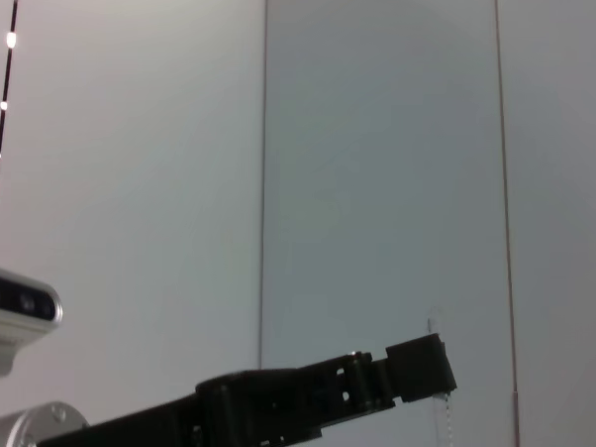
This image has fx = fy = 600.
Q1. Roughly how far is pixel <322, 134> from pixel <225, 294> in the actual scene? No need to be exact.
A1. About 260 mm.

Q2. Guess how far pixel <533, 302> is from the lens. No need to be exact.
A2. About 517 mm.

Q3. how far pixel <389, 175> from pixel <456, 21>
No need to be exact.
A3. About 175 mm.

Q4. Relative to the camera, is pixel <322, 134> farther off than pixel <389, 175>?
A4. Yes.

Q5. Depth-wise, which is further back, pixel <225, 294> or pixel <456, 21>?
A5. Pixel <225, 294>.

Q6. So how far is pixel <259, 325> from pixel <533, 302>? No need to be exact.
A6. About 430 mm.

